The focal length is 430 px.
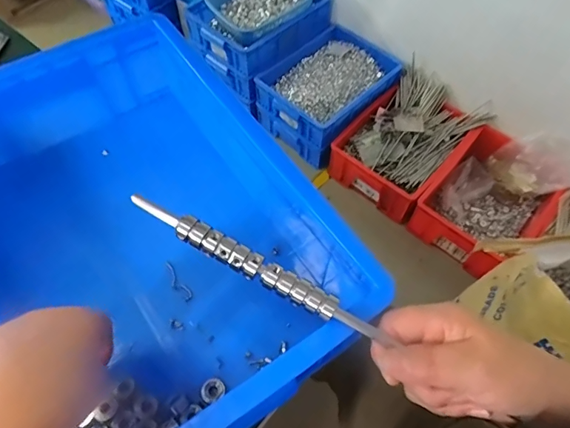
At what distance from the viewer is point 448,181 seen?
4.514 ft

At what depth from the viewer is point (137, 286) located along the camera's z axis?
1.376 ft

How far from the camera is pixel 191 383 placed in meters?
0.371

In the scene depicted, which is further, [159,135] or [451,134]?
[451,134]

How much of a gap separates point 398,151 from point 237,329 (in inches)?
41.95

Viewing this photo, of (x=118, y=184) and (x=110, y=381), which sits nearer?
(x=110, y=381)

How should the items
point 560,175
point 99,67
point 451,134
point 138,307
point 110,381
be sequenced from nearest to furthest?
point 110,381 → point 138,307 → point 99,67 → point 560,175 → point 451,134

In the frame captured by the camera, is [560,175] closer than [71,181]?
No

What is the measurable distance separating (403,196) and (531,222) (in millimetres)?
474

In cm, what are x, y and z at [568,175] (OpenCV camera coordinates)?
(82.3, -11.3, 124.5)

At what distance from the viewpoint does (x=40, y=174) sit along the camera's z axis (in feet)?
1.625

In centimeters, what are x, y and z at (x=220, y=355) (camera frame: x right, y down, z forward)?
(-5.8, 12.7, 38.6)

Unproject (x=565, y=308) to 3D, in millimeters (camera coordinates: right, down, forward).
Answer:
(415, 139, 634)

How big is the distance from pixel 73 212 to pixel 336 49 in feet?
4.473

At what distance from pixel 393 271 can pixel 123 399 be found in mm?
1268

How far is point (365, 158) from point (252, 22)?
2.014 feet

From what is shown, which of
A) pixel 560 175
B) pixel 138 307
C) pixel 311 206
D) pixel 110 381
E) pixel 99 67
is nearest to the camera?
pixel 110 381

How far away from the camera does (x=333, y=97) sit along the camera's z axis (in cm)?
144.1

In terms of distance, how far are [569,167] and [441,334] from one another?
4.011ft

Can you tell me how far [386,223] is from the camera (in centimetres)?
141.3

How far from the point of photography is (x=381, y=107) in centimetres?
150.9

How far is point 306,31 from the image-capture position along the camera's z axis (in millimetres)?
1592

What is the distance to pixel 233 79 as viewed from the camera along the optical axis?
4.974ft
